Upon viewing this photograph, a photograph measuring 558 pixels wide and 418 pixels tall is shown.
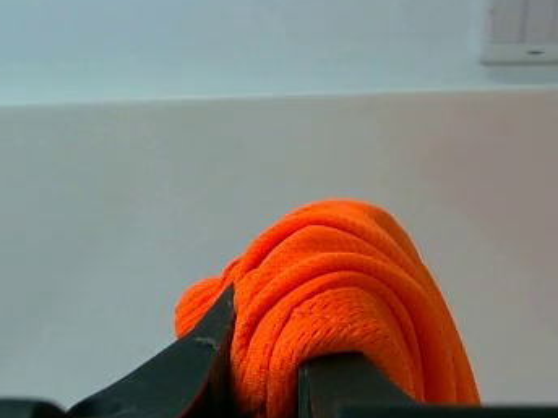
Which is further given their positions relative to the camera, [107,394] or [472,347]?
[472,347]

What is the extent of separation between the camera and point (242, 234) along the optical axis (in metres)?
0.605

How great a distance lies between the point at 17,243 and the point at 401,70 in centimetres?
43.6

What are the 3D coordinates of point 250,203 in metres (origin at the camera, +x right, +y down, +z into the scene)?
(-0.026, -0.005, 0.585)

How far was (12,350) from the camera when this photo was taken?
0.785 metres

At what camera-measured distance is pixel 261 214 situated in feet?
1.928

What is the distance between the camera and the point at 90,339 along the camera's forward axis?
73.8cm

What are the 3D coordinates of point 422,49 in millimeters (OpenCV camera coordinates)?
(120, -133, 526)

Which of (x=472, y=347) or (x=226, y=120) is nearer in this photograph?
(x=226, y=120)

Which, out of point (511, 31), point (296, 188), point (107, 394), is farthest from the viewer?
point (296, 188)

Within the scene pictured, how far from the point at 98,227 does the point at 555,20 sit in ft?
1.501

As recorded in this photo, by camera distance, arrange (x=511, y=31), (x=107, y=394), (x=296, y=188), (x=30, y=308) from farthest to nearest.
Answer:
(x=30, y=308) → (x=296, y=188) → (x=511, y=31) → (x=107, y=394)

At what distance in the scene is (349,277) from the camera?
11.8cm

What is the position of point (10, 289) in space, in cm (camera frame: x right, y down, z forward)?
(-30.1, 9.0, 72.2)

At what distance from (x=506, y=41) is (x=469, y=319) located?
257 mm

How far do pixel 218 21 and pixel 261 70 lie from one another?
0.056 m

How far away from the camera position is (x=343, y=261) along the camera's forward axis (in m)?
0.120

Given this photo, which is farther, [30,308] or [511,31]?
[30,308]

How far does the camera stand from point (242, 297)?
122 mm

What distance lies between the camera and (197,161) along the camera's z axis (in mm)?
577

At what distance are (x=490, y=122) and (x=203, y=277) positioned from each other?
1.038 ft

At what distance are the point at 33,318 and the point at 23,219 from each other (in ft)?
0.464

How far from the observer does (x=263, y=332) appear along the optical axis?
10.7cm
